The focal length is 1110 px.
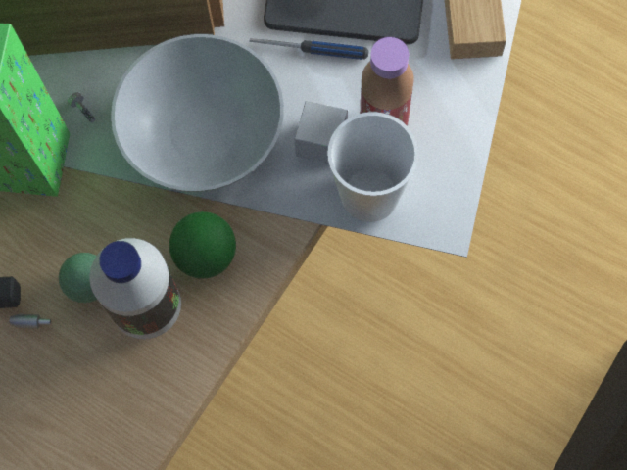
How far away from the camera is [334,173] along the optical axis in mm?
895

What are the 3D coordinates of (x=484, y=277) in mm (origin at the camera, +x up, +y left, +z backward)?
(-65, -261, -1701)

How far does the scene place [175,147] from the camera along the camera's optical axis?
1.003m

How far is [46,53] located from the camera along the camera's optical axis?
1036mm

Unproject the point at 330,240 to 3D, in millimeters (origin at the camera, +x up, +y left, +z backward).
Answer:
(-8, -27, -1726)

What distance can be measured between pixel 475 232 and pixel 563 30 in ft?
1.273

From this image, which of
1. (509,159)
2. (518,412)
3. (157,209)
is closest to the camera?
(157,209)

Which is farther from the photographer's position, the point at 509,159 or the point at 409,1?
the point at 509,159

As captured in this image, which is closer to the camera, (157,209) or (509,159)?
(157,209)

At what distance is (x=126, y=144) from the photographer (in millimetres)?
971

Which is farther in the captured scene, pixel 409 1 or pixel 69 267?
pixel 409 1

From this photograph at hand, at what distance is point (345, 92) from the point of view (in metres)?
1.022

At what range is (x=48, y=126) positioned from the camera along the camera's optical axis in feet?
3.103

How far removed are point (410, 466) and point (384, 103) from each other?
32.59 inches

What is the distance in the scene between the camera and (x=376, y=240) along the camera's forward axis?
1725 mm

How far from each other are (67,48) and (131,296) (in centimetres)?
29.2

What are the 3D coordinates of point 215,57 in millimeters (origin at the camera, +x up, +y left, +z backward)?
(160, 89, -1005)

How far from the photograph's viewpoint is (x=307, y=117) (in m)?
0.972

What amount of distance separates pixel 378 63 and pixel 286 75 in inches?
6.68

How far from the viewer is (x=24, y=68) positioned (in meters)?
0.868

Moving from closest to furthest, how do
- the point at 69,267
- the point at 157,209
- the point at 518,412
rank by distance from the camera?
the point at 69,267 → the point at 157,209 → the point at 518,412

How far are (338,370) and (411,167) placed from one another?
0.805 metres

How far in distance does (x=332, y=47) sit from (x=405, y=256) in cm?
73.1
